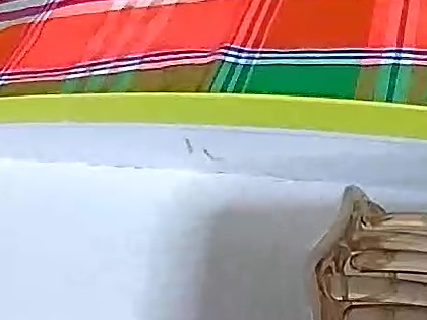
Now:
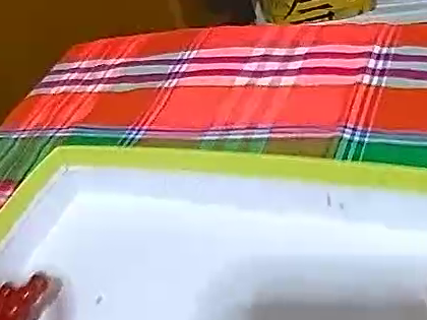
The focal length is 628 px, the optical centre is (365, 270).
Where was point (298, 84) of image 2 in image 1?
[182, 2]
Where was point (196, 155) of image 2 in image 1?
[31, 102]
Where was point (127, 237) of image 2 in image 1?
out of view
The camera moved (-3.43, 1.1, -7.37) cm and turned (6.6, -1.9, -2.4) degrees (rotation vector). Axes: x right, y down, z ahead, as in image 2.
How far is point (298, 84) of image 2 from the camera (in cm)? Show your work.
In image 1: (182, 2)
Lens distortion: too large to triangulate
Depth by eye: about 37.0 cm
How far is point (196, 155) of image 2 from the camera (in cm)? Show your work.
In image 1: (31, 102)
Lens distortion: too large to triangulate
Depth by eye: about 28.6 cm
